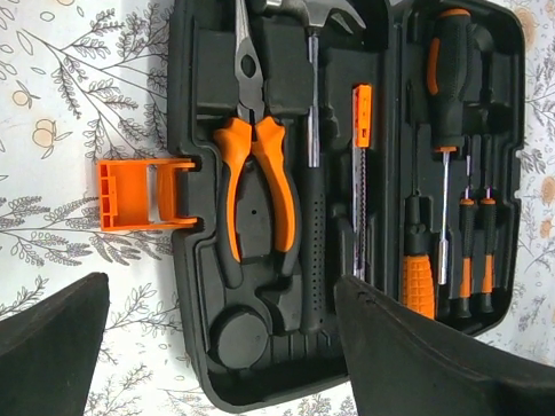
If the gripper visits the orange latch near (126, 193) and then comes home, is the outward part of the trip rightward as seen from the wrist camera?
no

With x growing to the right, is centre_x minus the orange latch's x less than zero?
no

